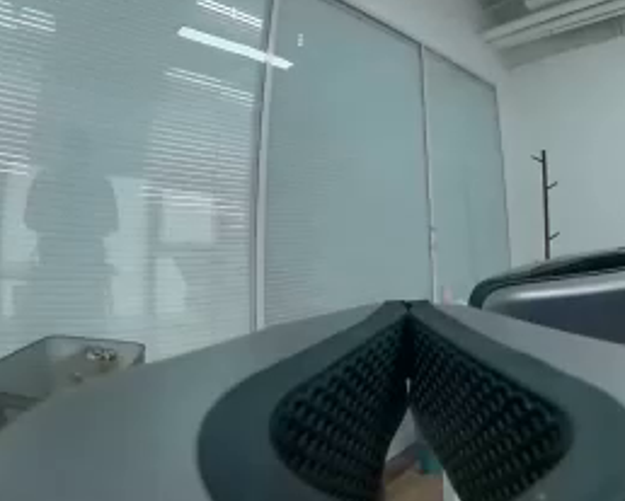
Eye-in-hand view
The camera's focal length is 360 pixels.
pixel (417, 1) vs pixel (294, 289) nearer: pixel (294, 289)
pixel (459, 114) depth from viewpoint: 216 cm
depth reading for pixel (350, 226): 166 cm
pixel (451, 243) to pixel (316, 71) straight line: 129 cm
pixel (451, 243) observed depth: 211 cm
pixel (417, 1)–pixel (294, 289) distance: 188 cm
